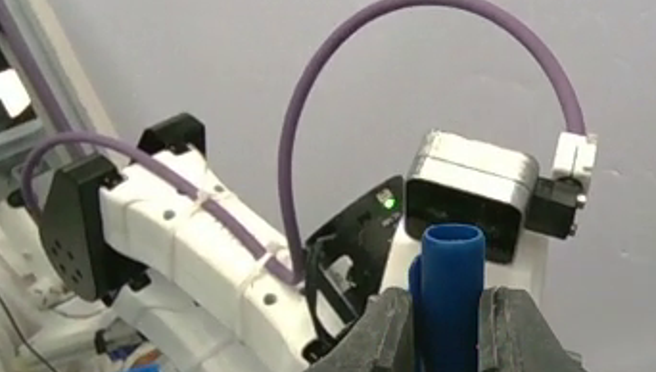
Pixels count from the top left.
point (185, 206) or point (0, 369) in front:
point (185, 206)
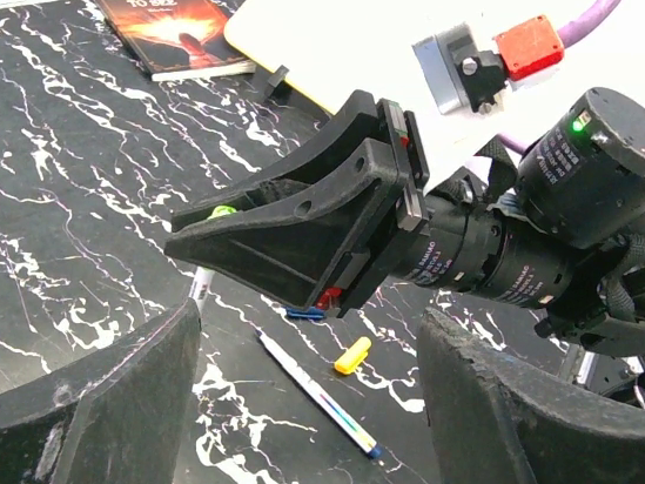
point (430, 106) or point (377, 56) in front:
point (430, 106)
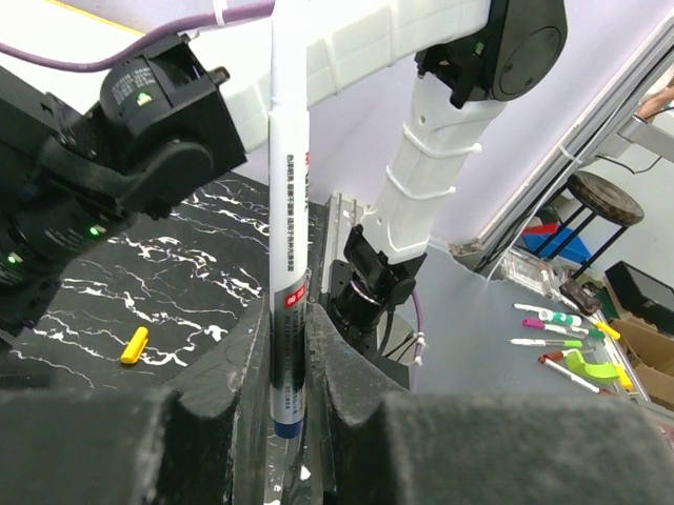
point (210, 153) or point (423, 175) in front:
point (210, 153)
